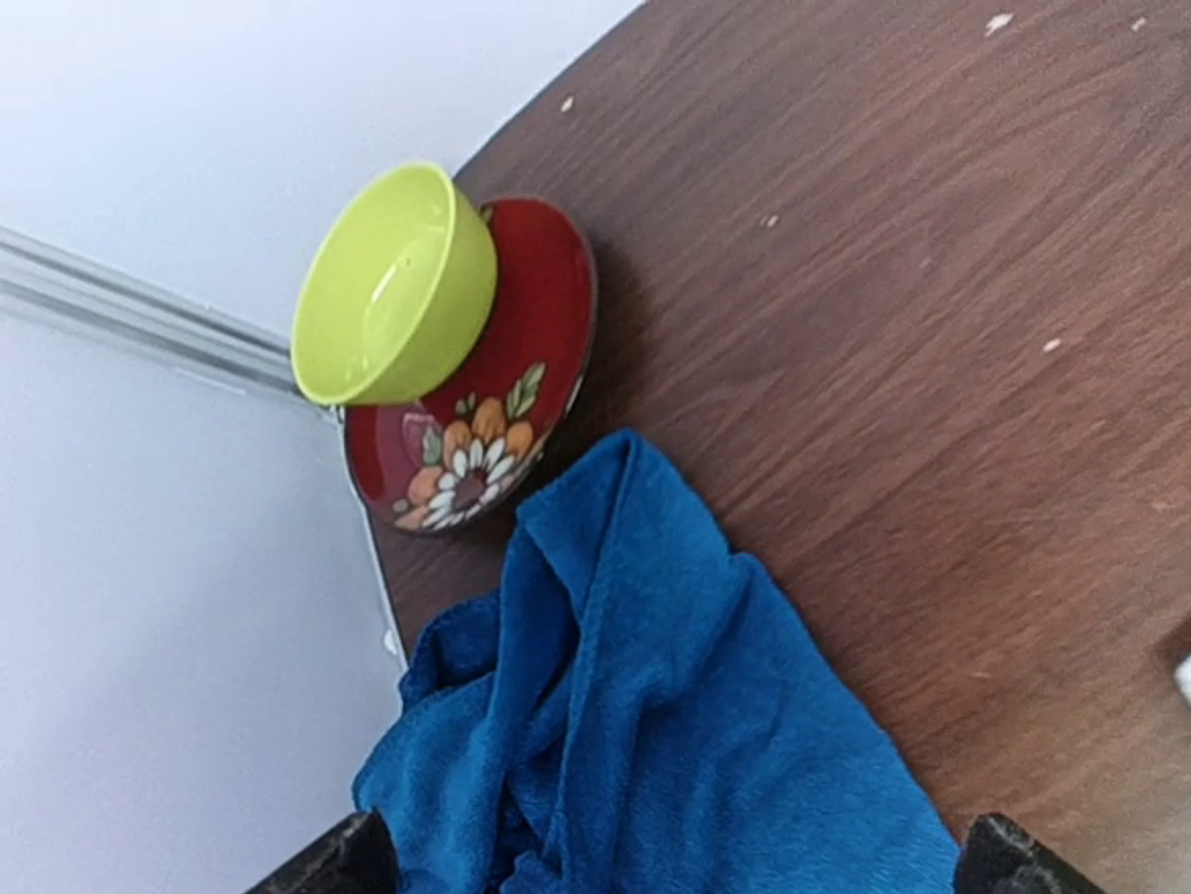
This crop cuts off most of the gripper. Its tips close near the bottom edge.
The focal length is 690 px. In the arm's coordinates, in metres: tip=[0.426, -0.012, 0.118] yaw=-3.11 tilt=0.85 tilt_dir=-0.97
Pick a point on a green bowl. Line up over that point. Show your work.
Green bowl: pixel (398, 286)
Spot straight below the gripper: (859, 783)
Offset right in the image ≈ -0.199 m
Offset up in the image ≈ 0.207 m
Image right, in the arm's axes = (cos(yaw), sin(yaw)) = (cos(-3.11), sin(-3.11)) = (-1.000, -0.032)
Image up, in the arm's axes = (-sin(yaw), cos(yaw)) = (0.032, -1.000)
Move = offset right × image right + offset up × image up = -0.199 × (-1.000, -0.032) + 0.207 × (0.032, -1.000) = (0.206, -0.201) m
Target = tip + move = (0.426, -0.012) + (0.206, -0.201) = (0.632, -0.213) m
Length of the move = √(0.206² + (-0.201)²) = 0.288 m
Lined up already (within 0.02 m)? 0.288 ≥ 0.02, so no
